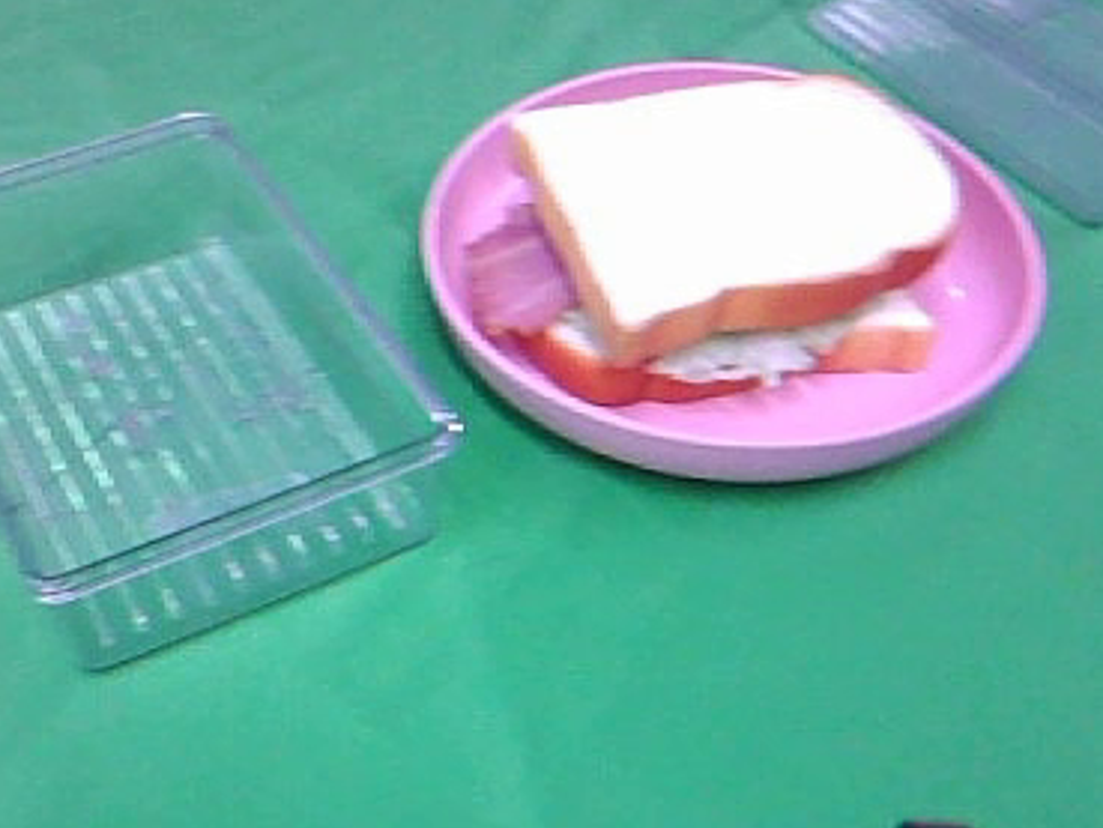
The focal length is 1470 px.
* **width of the bread slice at 706,210 in scene:** 13.8 centimeters
* **the plate at 820,425 observed depth:** 49.1 centimeters
* **the bread slice at 706,210 z-depth:** 49.3 centimeters
